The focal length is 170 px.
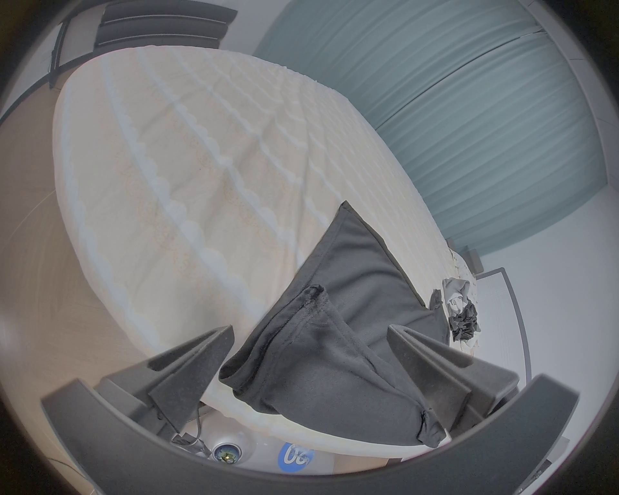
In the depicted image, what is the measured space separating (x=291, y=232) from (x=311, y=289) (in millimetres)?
69

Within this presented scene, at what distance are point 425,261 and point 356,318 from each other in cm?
48.1

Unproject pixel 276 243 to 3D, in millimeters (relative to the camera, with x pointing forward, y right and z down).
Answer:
(175, -34, -4)

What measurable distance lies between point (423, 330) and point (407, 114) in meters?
1.553

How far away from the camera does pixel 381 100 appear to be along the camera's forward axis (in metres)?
1.037

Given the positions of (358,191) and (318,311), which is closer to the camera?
(318,311)

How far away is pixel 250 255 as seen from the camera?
0.153 meters

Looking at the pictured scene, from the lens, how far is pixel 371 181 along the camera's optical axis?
43.5 centimetres

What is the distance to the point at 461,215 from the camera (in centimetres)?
123.6

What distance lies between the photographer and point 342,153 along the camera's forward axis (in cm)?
38.2

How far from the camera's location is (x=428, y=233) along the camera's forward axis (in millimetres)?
726

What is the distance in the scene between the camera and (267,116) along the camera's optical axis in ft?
0.818

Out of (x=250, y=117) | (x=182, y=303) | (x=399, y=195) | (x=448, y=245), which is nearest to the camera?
(x=182, y=303)

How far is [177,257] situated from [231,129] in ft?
0.619

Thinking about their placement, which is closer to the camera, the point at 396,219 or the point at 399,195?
the point at 396,219

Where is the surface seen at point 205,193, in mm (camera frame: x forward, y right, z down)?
(142, -99, -52)

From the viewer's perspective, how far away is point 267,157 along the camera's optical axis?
21.4cm

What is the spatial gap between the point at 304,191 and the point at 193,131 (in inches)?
6.59

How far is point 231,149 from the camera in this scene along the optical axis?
0.582ft

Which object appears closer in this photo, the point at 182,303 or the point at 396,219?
the point at 182,303

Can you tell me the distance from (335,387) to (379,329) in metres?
0.112

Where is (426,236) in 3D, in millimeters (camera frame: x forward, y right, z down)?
(669, 539, -53)

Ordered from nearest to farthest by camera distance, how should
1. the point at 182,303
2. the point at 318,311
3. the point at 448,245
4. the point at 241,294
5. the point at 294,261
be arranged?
1. the point at 182,303
2. the point at 241,294
3. the point at 318,311
4. the point at 294,261
5. the point at 448,245
